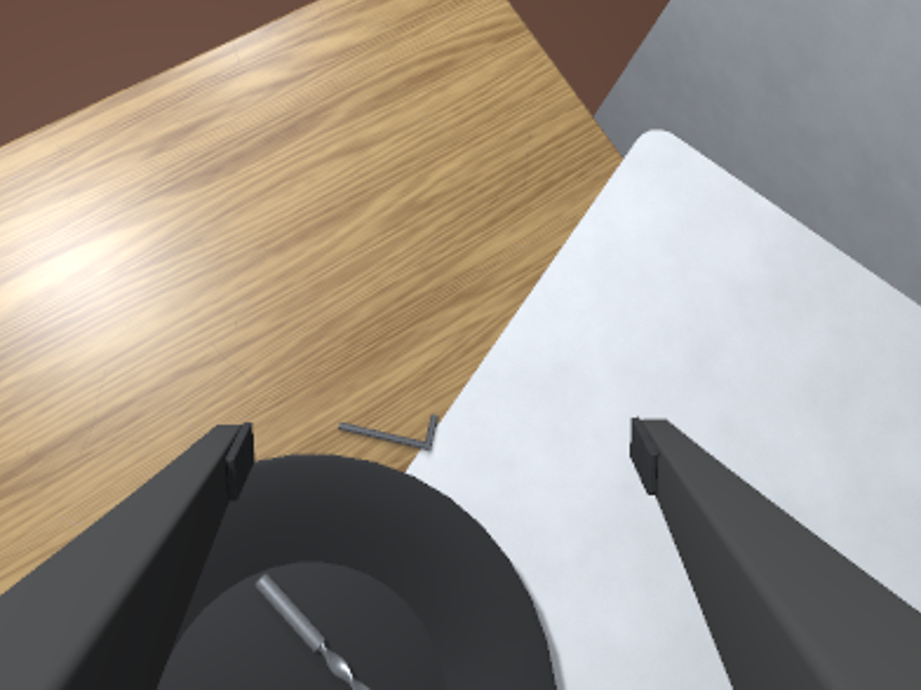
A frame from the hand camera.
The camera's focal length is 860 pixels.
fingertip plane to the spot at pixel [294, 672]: 18 centimeters
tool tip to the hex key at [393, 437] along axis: 24 centimeters
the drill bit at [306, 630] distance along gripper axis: 19 centimeters
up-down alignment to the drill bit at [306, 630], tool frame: 19 centimeters down
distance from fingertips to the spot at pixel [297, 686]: 28 centimeters
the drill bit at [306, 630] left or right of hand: left
